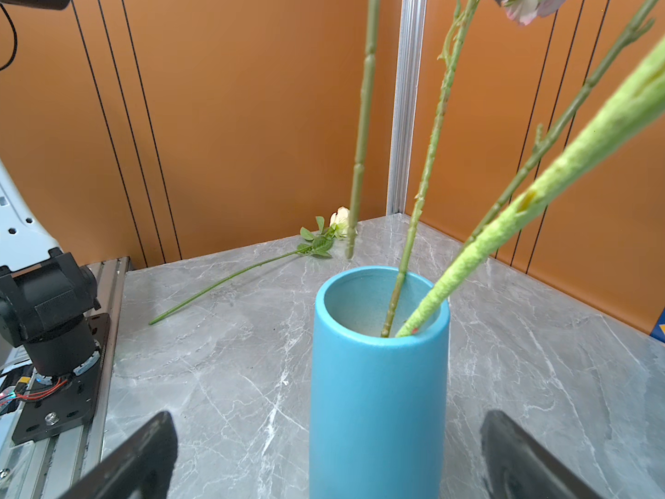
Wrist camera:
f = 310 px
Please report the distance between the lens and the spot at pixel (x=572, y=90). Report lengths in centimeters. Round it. 53 cm.
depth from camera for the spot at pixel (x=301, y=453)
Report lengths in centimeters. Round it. 31 cm.
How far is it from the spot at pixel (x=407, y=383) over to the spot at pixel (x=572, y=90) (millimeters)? 614 mm.
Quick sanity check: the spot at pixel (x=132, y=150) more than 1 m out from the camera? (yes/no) No.
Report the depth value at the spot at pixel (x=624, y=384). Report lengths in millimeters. 391 mm.
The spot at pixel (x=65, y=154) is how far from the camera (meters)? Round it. 0.57 m.
